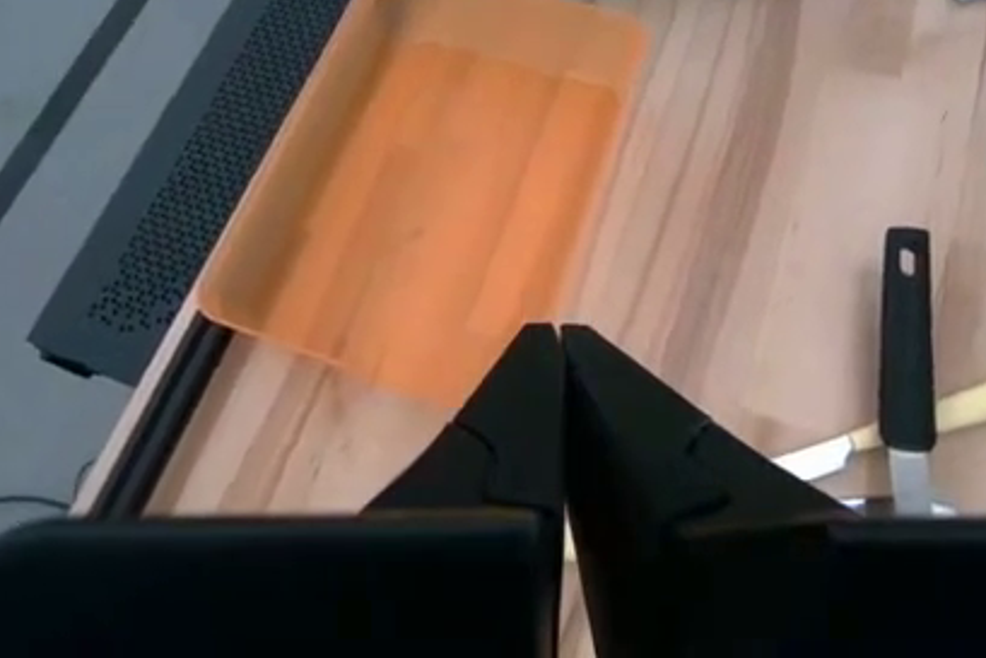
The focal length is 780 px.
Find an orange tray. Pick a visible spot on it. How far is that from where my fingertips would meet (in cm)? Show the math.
Where the fingertips would meet: at (560, 367), depth ≈ 11.0 cm
Orange tray: at (398, 247), depth ≈ 49.2 cm
Ahead = object depth - fingertip depth = 49.2 - 11.0 = 38.2 cm
Right of the fingertips ≈ -6.6 cm
Down from the fingertips ≈ -0.9 cm
Total distance = sqrt(ahead^2 + right^2 + down^2) = sqrt(38.2^2 + (-6.6)^2 + (-0.9)^2) = 38.8 cm
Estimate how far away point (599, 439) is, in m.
0.078
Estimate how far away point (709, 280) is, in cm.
46.3
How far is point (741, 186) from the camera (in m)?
0.486
